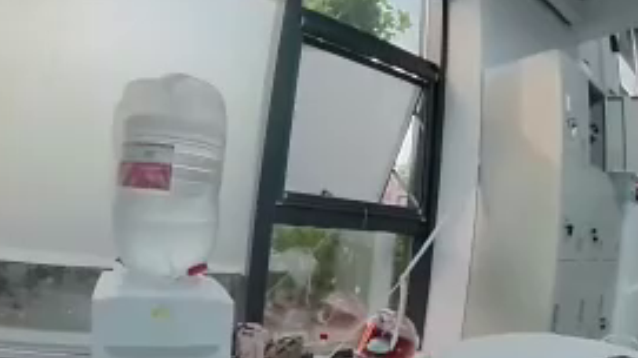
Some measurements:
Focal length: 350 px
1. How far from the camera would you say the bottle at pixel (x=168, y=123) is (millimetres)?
Estimated at 702 mm.
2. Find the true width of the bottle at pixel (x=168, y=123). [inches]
Just about 8.7 in.
